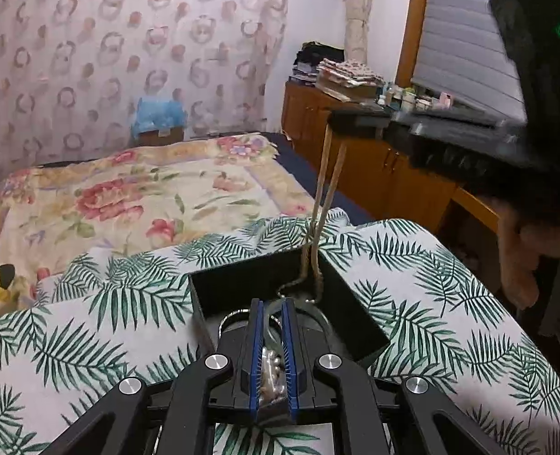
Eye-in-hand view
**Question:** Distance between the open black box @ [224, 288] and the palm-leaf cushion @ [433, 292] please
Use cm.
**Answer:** 26.9

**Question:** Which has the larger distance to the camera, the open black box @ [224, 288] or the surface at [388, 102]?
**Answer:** surface at [388, 102]

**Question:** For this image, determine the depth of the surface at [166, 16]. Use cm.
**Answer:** 132.1

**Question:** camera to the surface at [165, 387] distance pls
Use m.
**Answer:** 0.069

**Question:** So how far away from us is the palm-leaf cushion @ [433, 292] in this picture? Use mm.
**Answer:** 326

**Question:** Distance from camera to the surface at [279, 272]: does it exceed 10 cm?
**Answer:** Yes

